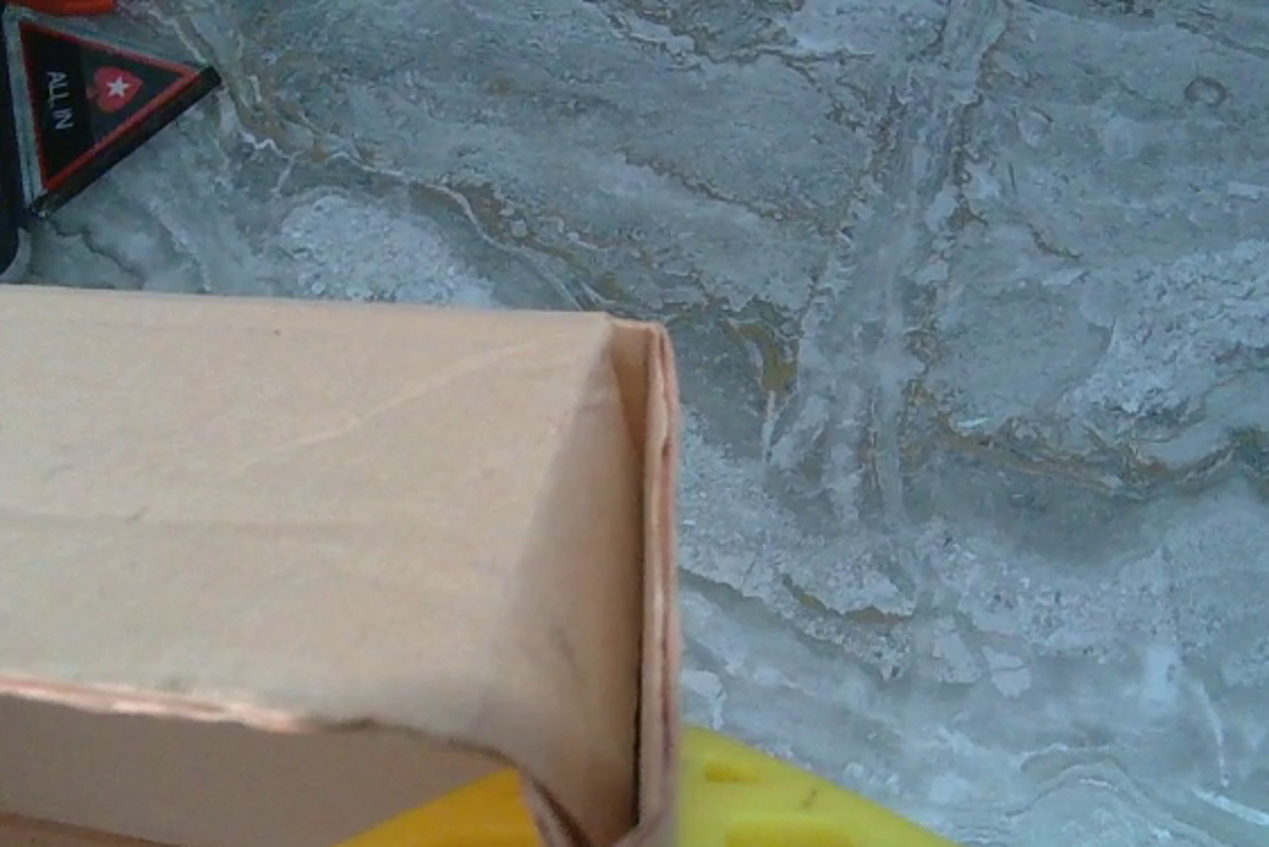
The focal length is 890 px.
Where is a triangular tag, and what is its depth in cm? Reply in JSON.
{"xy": [93, 98], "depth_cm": 27.3}
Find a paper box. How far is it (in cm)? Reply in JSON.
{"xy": [260, 570], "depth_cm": 6.2}
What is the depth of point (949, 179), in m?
0.288
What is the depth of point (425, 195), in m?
0.280
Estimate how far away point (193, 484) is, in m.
0.070
